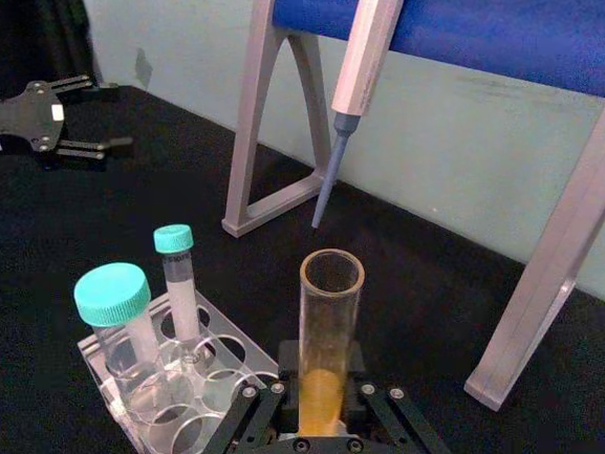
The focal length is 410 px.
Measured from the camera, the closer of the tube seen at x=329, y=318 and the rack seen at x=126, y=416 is the tube.
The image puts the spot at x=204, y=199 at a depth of 0.492 metres.
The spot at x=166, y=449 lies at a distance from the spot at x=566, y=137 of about 0.373 metres.
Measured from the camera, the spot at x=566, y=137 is 0.343 metres away.
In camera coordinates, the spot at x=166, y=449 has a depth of 0.218 metres.
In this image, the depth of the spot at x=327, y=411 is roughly 0.143 metres.
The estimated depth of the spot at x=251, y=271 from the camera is 0.395 metres.
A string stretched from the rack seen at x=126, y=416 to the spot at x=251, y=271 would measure 0.170 metres.
